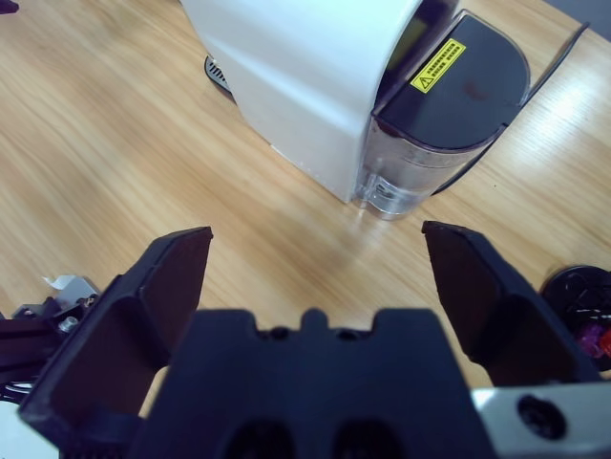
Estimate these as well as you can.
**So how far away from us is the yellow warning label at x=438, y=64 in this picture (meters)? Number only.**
0.182

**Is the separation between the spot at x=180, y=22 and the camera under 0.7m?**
Yep.

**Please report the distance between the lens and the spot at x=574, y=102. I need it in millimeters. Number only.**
351

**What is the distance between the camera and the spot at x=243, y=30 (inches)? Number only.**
7.8

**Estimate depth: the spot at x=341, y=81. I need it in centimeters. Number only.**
17.4

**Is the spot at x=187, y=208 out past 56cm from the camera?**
Nope.

